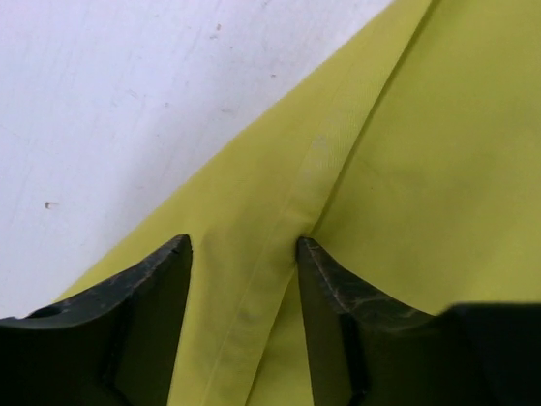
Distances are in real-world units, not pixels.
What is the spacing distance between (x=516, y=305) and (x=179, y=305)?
0.360ft

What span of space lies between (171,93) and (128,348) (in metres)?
0.129

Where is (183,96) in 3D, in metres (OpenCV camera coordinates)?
(-0.041, -0.050, 0.175)

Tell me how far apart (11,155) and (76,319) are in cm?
19.5

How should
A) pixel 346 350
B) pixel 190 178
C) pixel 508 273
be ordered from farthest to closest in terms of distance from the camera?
1. pixel 190 178
2. pixel 508 273
3. pixel 346 350

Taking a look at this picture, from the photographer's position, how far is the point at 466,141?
133mm

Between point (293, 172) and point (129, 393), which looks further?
point (293, 172)

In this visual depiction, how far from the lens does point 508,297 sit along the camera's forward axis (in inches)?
5.38

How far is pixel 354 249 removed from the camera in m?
0.147

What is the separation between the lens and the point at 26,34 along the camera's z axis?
0.200 m

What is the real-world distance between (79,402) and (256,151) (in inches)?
4.36

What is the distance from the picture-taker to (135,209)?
192 mm

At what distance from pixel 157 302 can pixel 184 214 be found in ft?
0.244

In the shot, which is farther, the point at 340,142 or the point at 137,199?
the point at 137,199

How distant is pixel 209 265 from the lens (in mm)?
159

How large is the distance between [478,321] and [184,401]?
16.0 centimetres

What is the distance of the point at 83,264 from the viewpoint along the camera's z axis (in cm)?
20.9

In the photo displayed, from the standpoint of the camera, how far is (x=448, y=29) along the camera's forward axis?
13.2 centimetres

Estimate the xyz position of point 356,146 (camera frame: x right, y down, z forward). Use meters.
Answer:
(0.032, -0.021, 0.143)

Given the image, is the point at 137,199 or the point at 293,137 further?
the point at 137,199

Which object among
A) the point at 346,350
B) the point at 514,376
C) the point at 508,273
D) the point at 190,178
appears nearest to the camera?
the point at 514,376

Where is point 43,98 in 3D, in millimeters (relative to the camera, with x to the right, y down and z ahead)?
(-125, -57, 202)

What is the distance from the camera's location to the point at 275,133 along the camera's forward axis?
0.152m
